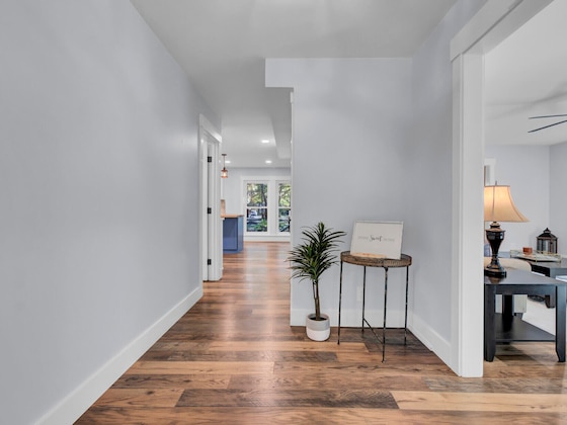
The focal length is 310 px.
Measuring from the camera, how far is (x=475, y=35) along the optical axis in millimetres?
1761

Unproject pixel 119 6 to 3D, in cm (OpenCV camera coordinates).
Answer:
(-103, -130, 197)

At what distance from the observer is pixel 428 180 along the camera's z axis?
2.36 metres

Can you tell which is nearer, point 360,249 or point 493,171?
point 360,249

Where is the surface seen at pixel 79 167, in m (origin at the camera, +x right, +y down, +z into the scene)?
(-1.04, -0.23, 1.60)

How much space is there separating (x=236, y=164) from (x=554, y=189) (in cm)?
758

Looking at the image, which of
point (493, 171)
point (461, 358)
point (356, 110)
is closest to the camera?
point (461, 358)

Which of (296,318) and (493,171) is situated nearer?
(296,318)

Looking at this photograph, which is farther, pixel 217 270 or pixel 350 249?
pixel 217 270

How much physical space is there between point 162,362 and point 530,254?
4.04m

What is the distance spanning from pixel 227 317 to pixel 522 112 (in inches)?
184

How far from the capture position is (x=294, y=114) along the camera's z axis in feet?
9.25

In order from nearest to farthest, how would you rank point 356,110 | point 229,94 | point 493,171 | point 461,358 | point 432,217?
1. point 461,358
2. point 432,217
3. point 356,110
4. point 229,94
5. point 493,171

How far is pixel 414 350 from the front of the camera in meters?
2.31

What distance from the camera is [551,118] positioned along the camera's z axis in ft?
14.3

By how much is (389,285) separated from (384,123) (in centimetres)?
147

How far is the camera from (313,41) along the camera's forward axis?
2.51 meters

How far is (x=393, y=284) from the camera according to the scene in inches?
109

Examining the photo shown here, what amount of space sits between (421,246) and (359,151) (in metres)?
0.99

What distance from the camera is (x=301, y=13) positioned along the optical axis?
84.8 inches

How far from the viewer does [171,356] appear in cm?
224

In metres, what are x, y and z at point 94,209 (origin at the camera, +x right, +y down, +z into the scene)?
(-1.04, -0.01, 1.72)

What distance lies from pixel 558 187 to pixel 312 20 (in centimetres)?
632
